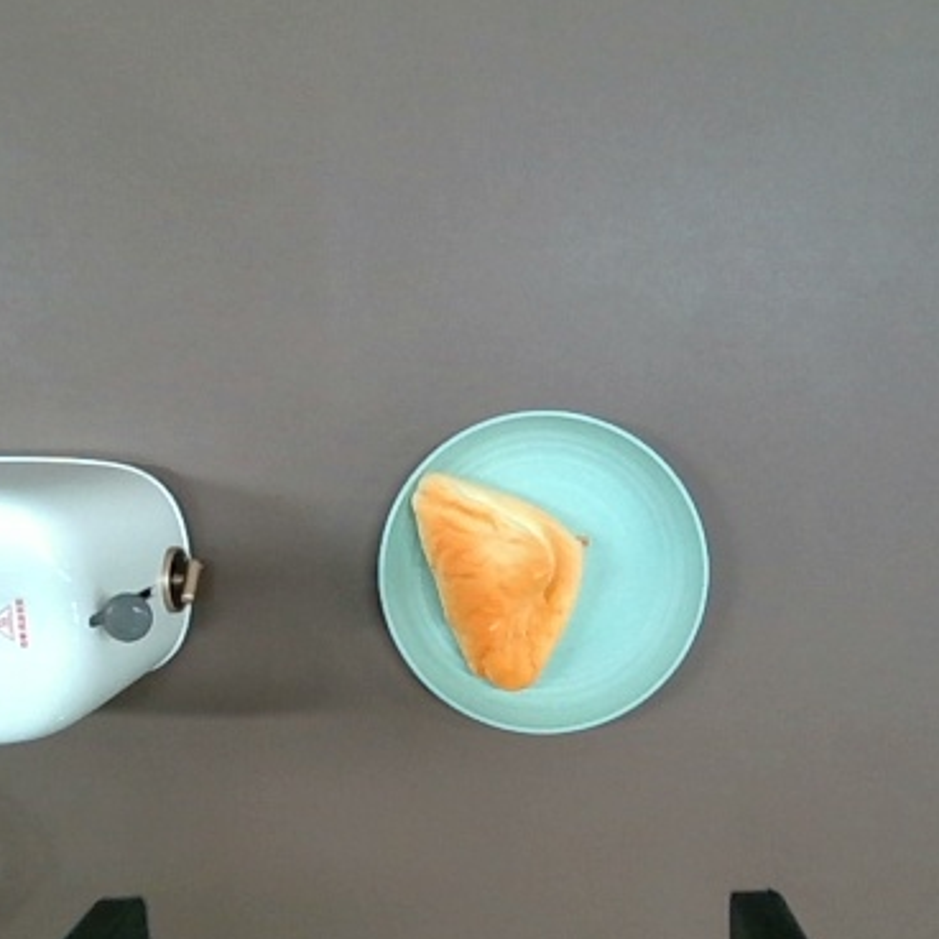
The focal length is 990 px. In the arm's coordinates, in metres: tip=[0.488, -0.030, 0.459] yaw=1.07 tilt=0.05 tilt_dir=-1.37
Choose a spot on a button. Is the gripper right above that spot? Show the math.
Button: at (126, 618)
Spot straight below the gripper: (526, 522)
Offset right in the image: about -0.195 m
Offset up in the image: about -0.031 m
Image right, in the arm's axes = (cos(yaw), sin(yaw)) = (cos(1.07), sin(1.07)) = (0.480, 0.877)
Image up, in the arm's axes = (-sin(yaw), cos(yaw)) = (-0.877, 0.480)
Move = offset right * image right + offset up * image up = -0.195 * (0.480, 0.877) + (-0.031) * (-0.877, 0.480) = (-0.066, -0.186) m
Target = tip + move = (0.488, -0.030) + (-0.066, -0.186) = (0.422, -0.216) m
Distance to move = sqrt((-0.066)^2 + (-0.186)^2) = 0.197 m
Lined up (within 0.02 m)? 0.197 >= 0.02, so no
